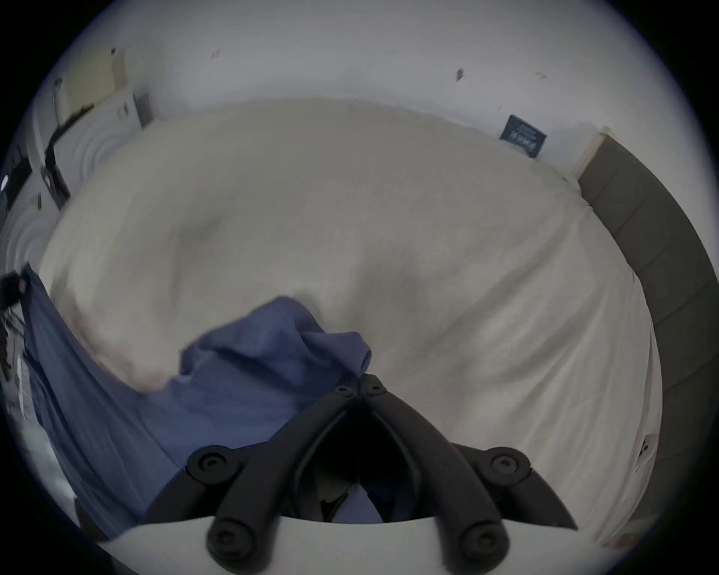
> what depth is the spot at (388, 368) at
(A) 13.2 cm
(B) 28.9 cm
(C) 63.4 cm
A
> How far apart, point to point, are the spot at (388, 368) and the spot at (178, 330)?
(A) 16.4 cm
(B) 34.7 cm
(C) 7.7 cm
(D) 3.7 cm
A
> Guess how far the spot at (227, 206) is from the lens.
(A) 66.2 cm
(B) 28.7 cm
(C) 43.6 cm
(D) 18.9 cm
D
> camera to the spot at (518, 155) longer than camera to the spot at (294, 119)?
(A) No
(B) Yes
B
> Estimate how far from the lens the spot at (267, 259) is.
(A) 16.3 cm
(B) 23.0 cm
A
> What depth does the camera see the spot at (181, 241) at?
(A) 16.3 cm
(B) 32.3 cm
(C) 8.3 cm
A
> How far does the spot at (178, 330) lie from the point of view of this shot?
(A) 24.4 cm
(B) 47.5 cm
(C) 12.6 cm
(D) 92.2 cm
C
